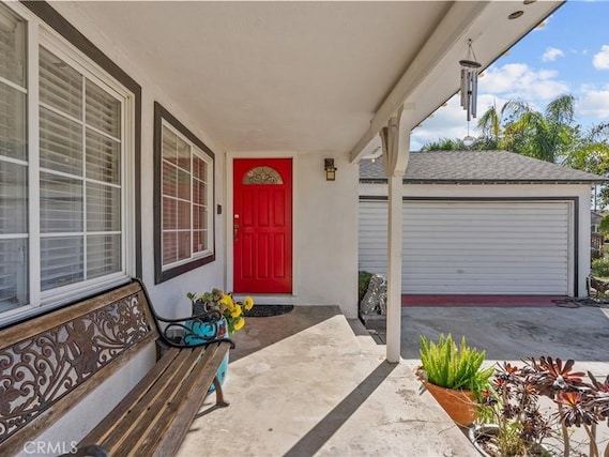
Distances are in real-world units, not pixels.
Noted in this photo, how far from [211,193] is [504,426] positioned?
3.84 meters

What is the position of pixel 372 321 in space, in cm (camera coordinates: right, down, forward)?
(104, 143, 509)

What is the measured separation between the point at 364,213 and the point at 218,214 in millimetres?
3529

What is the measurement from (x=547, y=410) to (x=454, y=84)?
2681 millimetres

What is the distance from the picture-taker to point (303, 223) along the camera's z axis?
5.10 m

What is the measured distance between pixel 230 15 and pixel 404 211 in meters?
6.25

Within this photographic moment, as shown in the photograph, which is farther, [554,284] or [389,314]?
[554,284]

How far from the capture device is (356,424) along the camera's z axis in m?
2.10

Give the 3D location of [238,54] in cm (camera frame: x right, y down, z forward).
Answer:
(-43, -113, 212)

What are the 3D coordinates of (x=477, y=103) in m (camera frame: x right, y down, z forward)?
(0.92, -0.67, 1.80)

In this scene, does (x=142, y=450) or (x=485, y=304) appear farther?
(x=485, y=304)

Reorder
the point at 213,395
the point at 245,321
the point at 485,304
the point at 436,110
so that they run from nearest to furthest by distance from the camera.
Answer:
the point at 213,395 < the point at 436,110 < the point at 245,321 < the point at 485,304

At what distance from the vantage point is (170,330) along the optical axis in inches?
107

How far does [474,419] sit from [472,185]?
5908 millimetres

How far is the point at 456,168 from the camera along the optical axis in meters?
8.14

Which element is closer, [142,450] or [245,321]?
[142,450]

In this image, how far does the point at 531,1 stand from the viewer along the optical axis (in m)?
1.49

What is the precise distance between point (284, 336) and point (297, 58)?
9.09ft

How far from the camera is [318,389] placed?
99.4 inches

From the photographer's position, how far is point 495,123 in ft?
45.4

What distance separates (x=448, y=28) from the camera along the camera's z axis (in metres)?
1.71

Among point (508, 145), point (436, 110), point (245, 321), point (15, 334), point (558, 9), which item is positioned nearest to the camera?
point (15, 334)

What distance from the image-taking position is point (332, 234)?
201 inches
